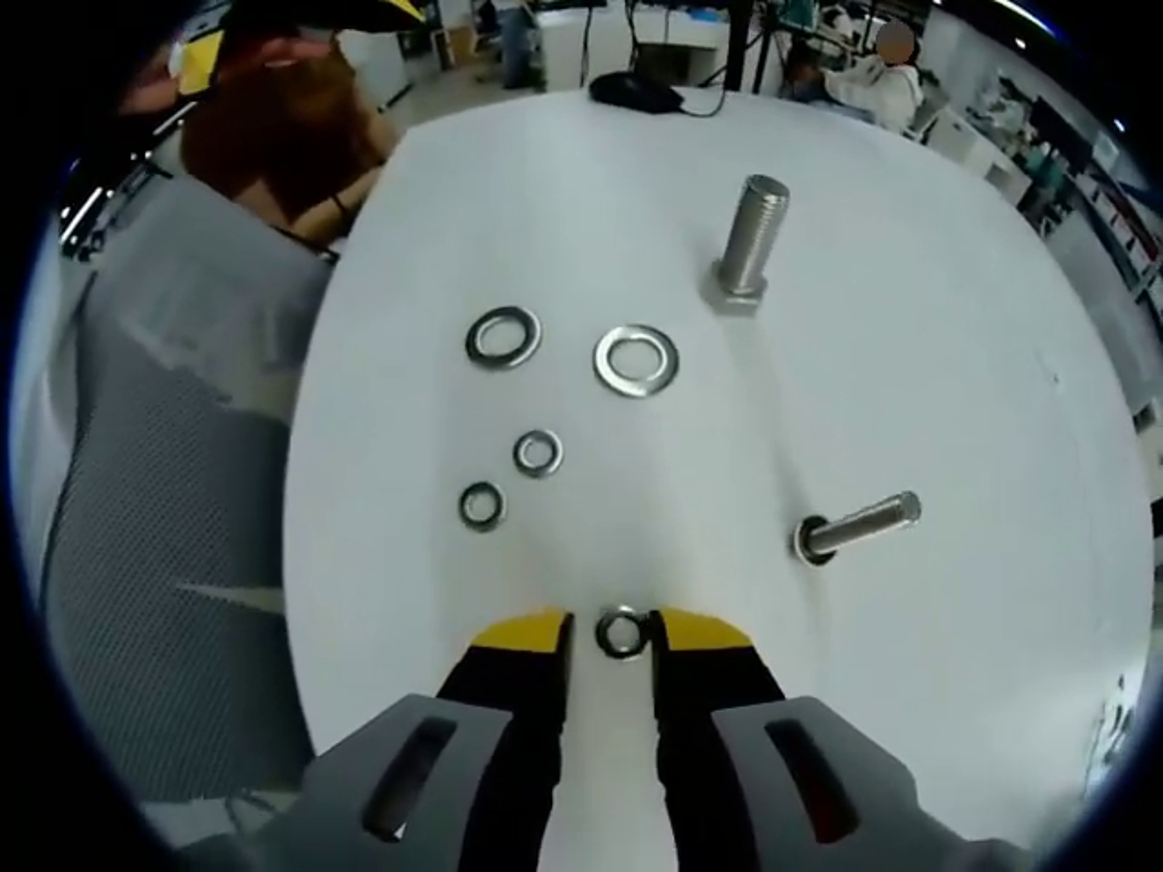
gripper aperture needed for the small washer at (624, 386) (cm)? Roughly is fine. About 3 cm.
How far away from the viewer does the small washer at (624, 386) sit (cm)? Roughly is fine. About 16 cm.
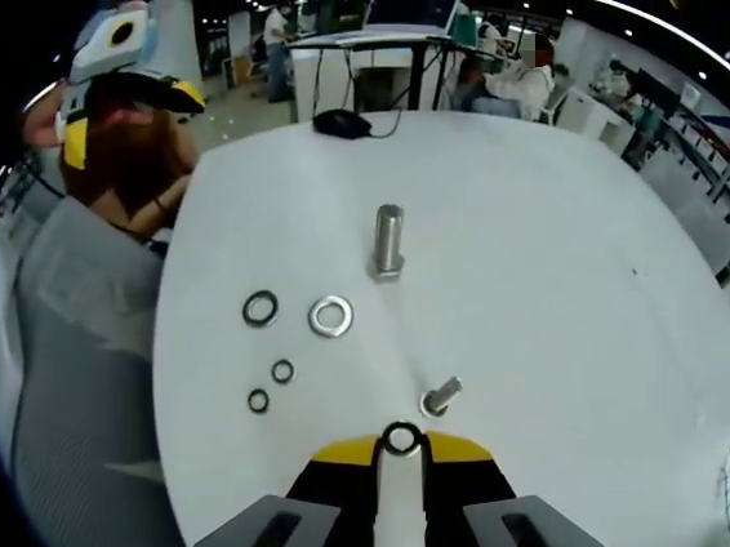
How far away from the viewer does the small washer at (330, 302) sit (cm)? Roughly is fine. About 22 cm.
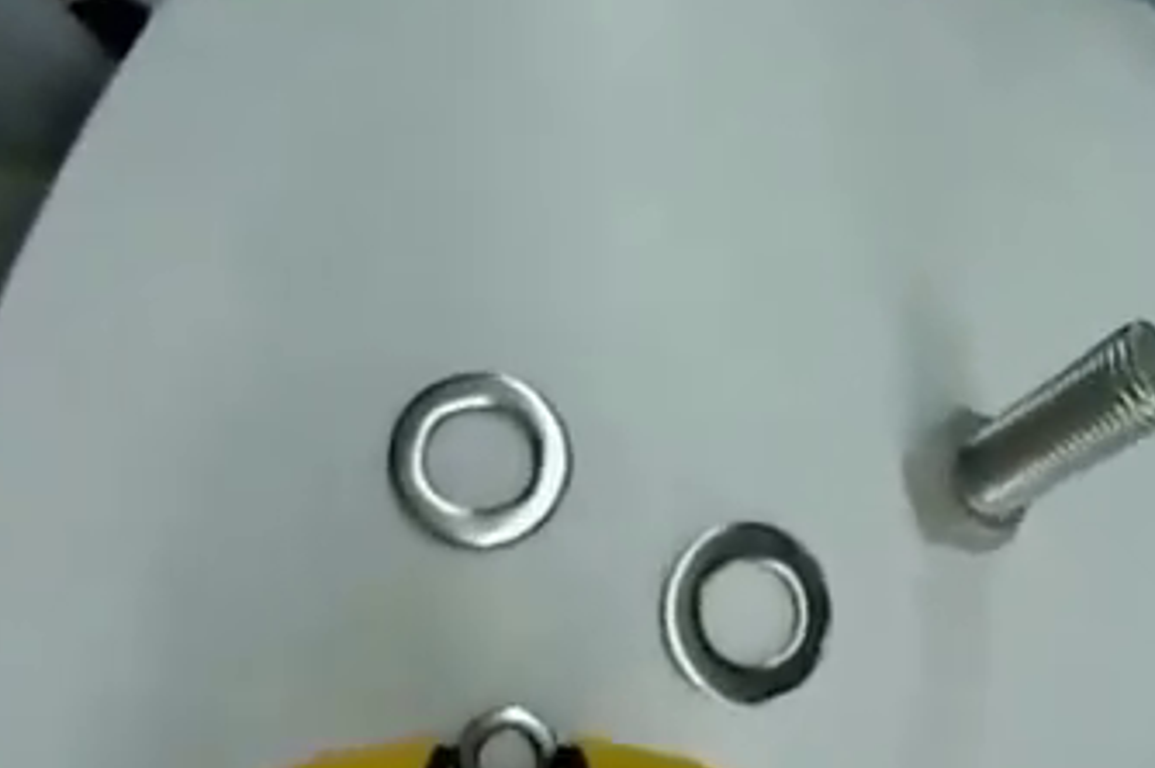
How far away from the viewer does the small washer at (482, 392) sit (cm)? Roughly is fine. About 15 cm.
